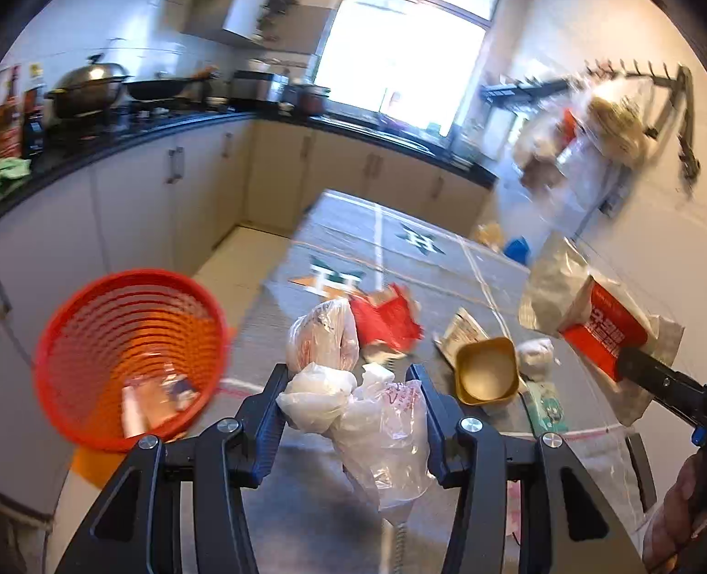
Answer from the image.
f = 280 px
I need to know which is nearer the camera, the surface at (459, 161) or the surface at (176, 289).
The surface at (176, 289)
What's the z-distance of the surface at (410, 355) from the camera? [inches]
11 inches
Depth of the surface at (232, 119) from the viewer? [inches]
42 inches
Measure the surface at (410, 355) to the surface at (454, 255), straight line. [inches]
13 inches
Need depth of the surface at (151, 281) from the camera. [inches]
10 inches
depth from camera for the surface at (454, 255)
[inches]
22 inches
